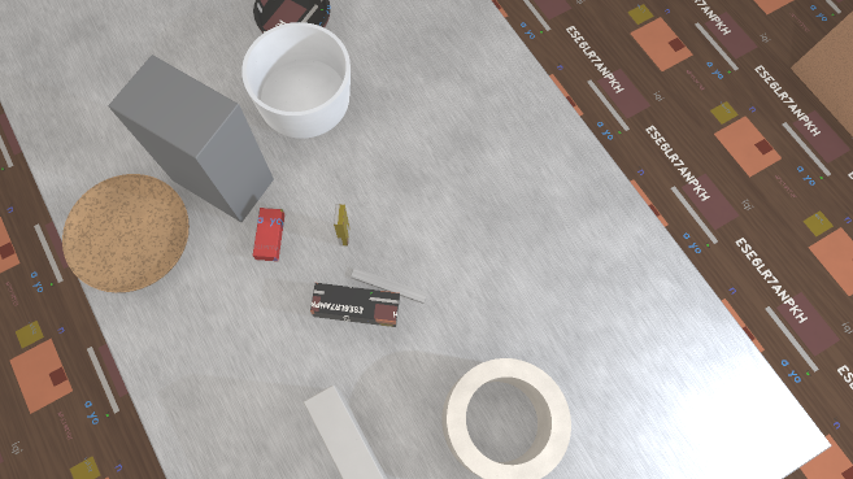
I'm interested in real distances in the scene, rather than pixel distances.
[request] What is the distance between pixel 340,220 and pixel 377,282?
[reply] roughly 8.1 centimeters
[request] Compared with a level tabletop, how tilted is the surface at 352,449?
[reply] roughly 0°
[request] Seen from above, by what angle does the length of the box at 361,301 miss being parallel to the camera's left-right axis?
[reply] roughly 6°
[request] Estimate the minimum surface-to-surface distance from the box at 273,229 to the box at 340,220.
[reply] roughly 6.2 centimeters
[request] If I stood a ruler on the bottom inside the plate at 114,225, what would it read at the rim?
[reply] roughly 0.9 centimeters
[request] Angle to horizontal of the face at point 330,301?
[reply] roughly 0°
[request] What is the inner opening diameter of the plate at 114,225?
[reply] roughly 13.1 centimeters
